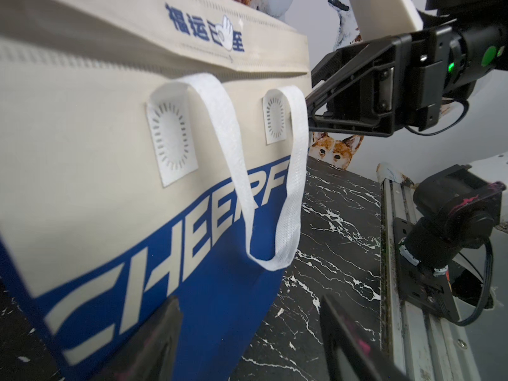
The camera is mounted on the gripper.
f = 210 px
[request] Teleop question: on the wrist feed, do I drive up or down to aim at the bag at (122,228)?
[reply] up
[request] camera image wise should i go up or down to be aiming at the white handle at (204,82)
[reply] up
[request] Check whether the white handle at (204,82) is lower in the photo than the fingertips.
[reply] no
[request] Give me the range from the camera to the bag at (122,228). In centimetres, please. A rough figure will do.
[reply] 7
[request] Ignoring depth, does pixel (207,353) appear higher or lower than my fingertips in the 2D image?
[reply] lower
